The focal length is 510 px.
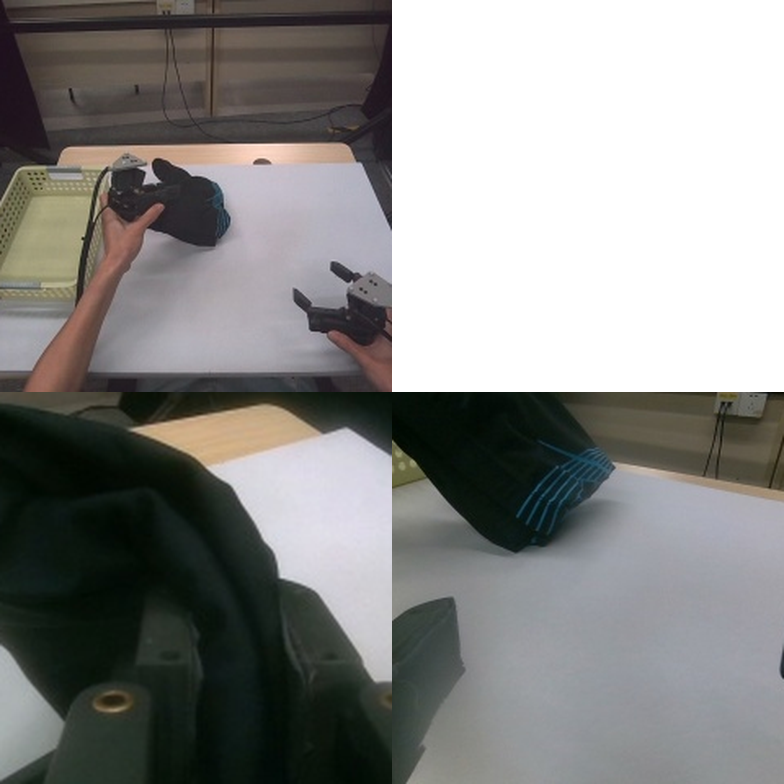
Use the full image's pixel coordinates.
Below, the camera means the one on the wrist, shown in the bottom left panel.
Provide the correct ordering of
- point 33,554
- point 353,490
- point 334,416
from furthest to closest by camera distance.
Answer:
1. point 334,416
2. point 353,490
3. point 33,554

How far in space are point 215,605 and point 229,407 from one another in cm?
141.8

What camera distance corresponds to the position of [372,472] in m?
0.504

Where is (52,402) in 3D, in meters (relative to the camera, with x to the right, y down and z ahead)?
(-0.477, -0.615, 1.663)

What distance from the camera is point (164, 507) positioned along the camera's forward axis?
103 mm

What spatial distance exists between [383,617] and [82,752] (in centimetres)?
32.5

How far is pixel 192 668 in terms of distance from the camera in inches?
3.17

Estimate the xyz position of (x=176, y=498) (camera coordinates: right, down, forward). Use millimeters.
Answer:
(-4, -19, 107)

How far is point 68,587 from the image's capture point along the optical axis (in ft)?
0.359

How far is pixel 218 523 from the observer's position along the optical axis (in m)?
0.102

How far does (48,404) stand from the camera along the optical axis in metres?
1.649

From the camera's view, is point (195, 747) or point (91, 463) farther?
point (91, 463)

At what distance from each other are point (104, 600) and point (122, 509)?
0.075 ft

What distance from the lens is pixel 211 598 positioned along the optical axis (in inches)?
3.72

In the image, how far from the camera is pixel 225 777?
3.30 inches

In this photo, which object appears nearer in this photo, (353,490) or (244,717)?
(244,717)

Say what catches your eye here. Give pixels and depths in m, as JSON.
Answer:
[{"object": "dark cloth", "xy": [82, 545], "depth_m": 0.111}]

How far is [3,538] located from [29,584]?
0.013 metres
